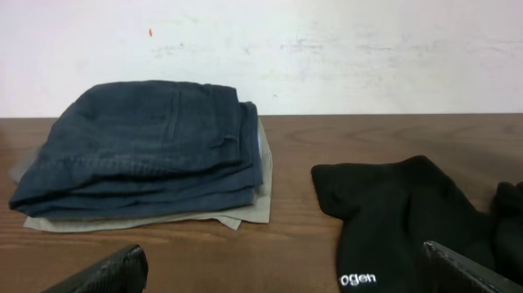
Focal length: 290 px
Input: What's the depth to the dark cloth near x=148, y=153? I need it in millimeters. Number only.
Output: 327
Input: What's the forward offset of the black fabric near x=400, y=204 from the fingertips along the tool axis? I need it in millimeters. Number only.
Output: 225
Input: Quick one: lateral offset from the jaws to the black fabric near x=400, y=204? I need it in millimeters.
Output: 148 to the right
Input: What's the horizontal offset of the dark cloth near x=148, y=153 from the tool tip in this view? I need it in millimeters.
Output: 153 to the left
